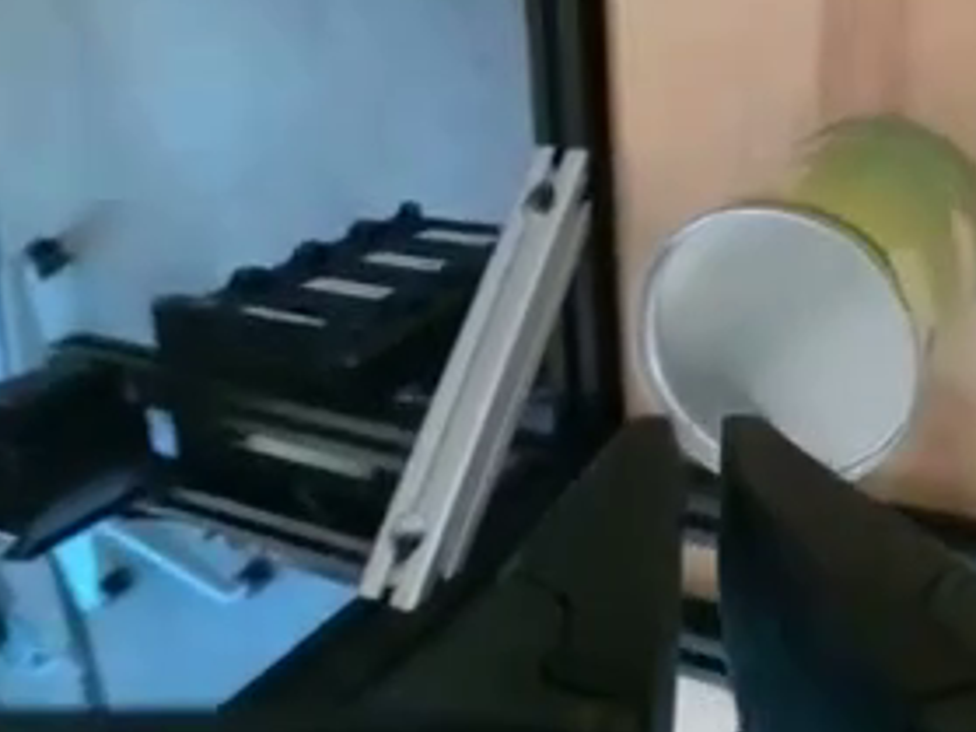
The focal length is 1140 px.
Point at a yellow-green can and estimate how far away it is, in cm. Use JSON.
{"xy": [806, 288], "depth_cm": 25.8}
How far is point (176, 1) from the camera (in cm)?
155.0
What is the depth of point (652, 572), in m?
0.07
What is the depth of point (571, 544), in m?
0.07
